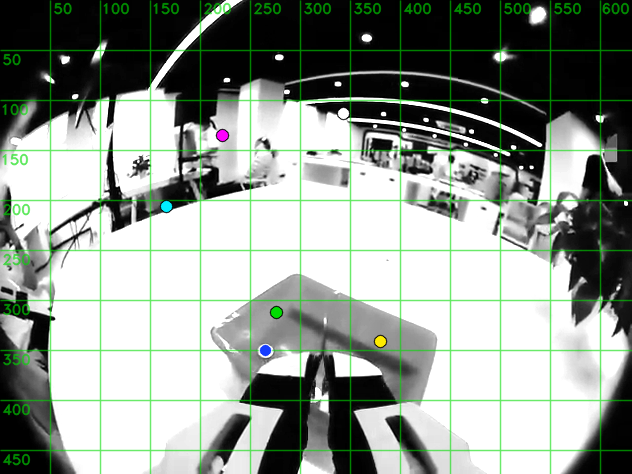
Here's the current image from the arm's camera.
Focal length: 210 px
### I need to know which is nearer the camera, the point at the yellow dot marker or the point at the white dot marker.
the point at the yellow dot marker

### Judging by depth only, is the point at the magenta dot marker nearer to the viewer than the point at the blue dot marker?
no

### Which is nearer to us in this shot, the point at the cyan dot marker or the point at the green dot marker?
the point at the green dot marker

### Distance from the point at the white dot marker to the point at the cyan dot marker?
516 cm

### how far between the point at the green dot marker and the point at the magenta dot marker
473 cm

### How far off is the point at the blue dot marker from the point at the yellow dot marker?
12 cm

